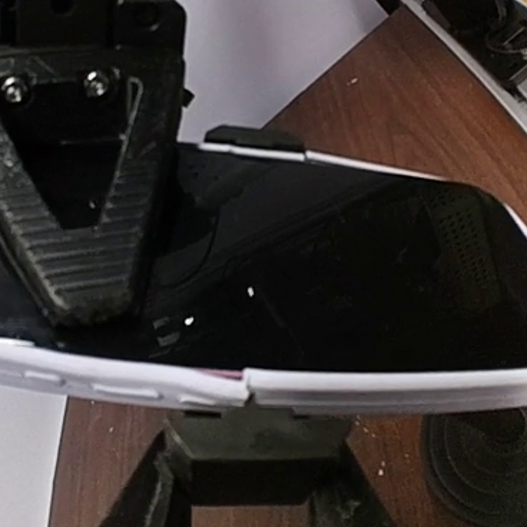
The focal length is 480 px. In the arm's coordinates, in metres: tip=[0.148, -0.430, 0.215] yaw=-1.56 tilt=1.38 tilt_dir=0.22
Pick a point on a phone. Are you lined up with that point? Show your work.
Phone: at (322, 282)
Spot straight below the gripper: (246, 454)
Gap right in the picture ≈ 0.031 m
Gap up in the picture ≈ 0.024 m
Picture right, in the arm's axes = (cos(yaw), sin(yaw)) = (cos(-1.56), sin(-1.56)) = (0.011, -1.000)
Picture up, in the arm's axes = (-sin(yaw), cos(yaw)) = (1.000, 0.011)
Move = gap right × picture right + gap up × picture up = 0.031 × (0.011, -1.000) + 0.024 × (1.000, 0.011) = (0.024, -0.031) m
New position = tip + move = (0.148, -0.430) + (0.024, -0.031) = (0.172, -0.461) m
Length of the move = √(0.024² + (-0.031)²) = 0.039 m
Lined up (within 0.02 m)? 0.039 ≥ 0.02, so no
